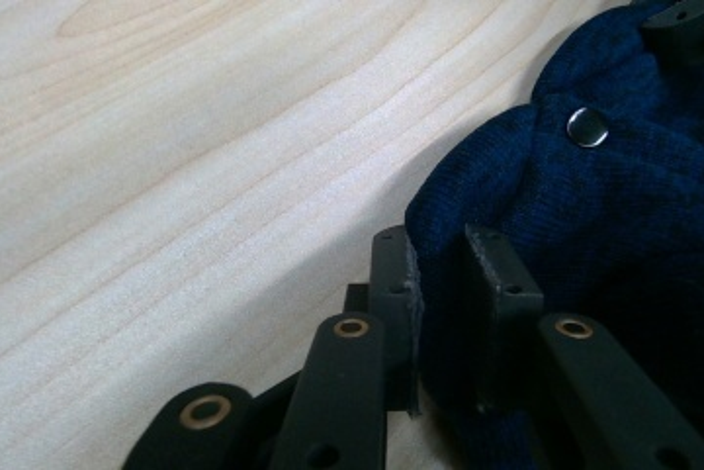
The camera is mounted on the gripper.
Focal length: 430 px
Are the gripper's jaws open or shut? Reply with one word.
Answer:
Open
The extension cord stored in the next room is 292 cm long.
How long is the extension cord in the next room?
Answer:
292 cm
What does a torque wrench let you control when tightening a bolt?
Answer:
The amount of torque applied
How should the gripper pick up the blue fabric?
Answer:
Pinch its edge gently and lift slowly so it doesn't snag or stretch.
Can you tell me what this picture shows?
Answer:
A dark robotic gripper is positioned around the edge of a dark blue piece of fabric with a shiny round snap, lying on a pale wood-grain surface.
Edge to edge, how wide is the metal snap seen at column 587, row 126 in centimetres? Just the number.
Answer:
1.0
